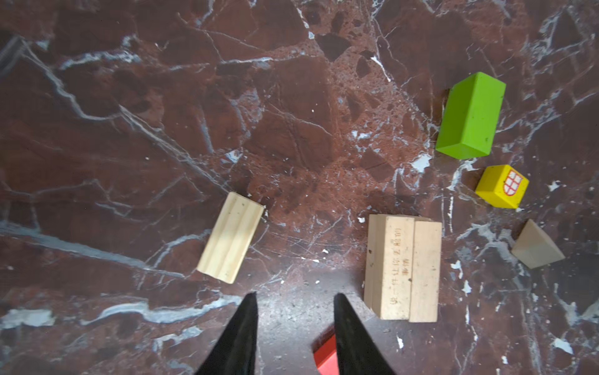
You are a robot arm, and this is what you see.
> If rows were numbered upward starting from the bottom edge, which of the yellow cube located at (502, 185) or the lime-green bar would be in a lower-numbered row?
the yellow cube
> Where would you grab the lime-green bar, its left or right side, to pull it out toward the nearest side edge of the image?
right
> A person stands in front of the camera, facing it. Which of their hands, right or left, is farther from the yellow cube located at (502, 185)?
right
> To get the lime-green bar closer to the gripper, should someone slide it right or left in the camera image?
left
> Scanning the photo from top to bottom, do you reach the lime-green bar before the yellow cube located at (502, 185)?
yes
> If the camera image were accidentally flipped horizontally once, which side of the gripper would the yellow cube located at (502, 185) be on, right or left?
left
